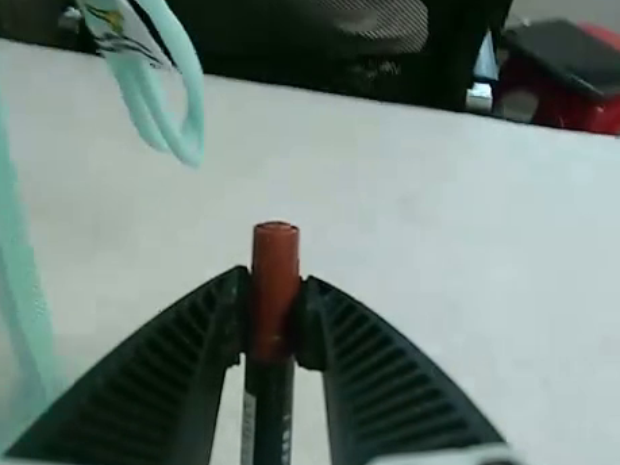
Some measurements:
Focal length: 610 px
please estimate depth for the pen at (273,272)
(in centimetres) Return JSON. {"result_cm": 13.0}
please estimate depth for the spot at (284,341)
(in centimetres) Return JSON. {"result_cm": 13.1}
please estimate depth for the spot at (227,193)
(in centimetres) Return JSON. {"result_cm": 34.1}
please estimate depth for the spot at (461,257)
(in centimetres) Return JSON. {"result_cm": 32.5}
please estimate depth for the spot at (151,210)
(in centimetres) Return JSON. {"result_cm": 32.3}
